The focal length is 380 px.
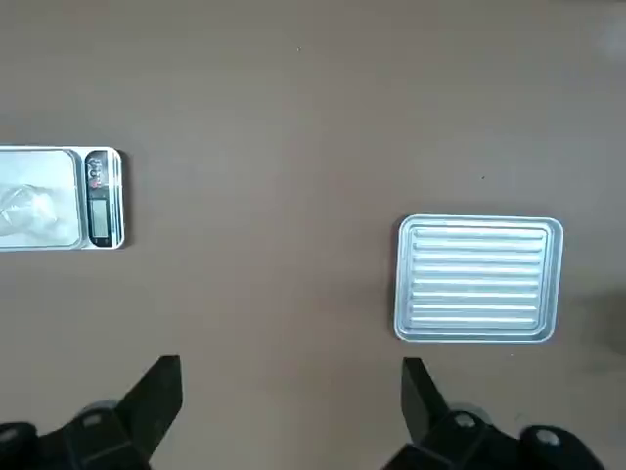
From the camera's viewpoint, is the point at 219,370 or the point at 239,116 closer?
the point at 239,116

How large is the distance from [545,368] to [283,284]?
1.473 ft

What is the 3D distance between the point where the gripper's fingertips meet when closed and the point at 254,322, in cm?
44.9

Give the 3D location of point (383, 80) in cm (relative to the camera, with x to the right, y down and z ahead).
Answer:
(10.2, -23.5, 55.6)

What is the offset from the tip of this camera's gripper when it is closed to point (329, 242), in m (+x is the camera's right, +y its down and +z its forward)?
(0.030, -0.048, 0.424)

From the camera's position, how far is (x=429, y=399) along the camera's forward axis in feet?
0.352

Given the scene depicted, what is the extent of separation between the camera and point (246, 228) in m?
0.574

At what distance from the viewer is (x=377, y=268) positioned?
0.587 meters

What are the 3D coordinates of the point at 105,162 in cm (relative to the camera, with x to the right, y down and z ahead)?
(-30.2, -11.3, 54.3)

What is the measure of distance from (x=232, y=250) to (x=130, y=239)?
15.4 cm

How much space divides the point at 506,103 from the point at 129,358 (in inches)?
27.47

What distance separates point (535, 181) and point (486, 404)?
0.367m

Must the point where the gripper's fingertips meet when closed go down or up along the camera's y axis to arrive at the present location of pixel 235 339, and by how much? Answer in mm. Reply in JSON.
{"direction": "down", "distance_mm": 104}

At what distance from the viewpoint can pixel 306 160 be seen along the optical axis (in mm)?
566

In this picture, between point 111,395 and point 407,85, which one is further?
point 111,395

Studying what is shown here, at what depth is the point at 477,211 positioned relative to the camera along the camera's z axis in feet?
1.911

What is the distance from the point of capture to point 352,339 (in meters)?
0.599

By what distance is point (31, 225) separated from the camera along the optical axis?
536 mm

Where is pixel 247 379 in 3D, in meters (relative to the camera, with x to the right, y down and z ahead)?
(-0.106, 0.220, 0.600)

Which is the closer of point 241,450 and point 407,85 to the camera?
point 407,85

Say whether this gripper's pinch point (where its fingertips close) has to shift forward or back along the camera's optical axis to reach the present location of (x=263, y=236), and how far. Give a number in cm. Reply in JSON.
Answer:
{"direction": "forward", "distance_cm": 42.0}

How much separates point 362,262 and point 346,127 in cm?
20.4

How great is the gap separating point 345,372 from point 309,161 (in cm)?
33.6

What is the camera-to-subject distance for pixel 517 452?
91 millimetres

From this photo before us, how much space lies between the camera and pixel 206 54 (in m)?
0.544
